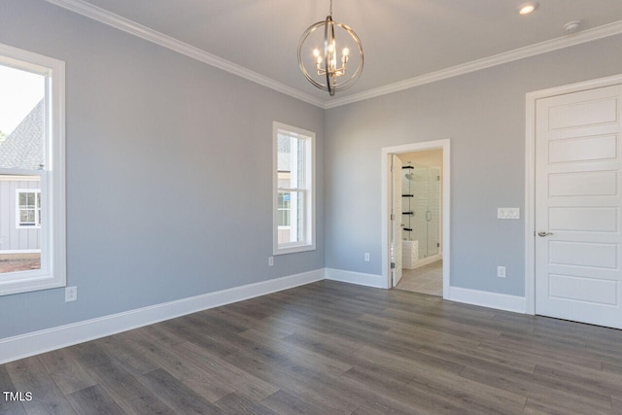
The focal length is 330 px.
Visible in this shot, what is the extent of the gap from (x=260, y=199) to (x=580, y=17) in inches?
149

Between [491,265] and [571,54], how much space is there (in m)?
2.37

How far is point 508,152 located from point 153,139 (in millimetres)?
3874

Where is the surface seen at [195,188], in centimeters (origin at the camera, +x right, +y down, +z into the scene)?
(-129, -22, 367)

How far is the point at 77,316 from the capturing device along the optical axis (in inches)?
111

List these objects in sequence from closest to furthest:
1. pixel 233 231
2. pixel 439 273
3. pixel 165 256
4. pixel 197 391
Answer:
pixel 197 391
pixel 165 256
pixel 233 231
pixel 439 273

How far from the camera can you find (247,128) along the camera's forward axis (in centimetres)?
421

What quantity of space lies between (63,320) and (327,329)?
2289 mm

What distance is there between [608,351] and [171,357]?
356 cm

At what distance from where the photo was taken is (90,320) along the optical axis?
9.50 feet

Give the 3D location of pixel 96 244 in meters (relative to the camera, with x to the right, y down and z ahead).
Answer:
(-1.92, 0.33, 2.93)

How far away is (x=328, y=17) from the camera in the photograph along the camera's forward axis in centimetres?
223

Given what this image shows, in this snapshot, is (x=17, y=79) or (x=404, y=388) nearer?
(x=404, y=388)

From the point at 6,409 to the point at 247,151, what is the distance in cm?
314

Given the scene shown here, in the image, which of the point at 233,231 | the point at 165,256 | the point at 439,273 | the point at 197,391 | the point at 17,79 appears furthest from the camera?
the point at 439,273

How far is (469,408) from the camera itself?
193 cm

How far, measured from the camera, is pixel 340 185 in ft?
17.2

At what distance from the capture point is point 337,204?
527 centimetres

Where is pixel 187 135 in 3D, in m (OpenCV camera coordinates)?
(-1.36, -0.79, 3.58)

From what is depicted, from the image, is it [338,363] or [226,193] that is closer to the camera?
[338,363]

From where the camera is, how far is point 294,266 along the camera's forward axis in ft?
16.0

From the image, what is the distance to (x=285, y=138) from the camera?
196 inches
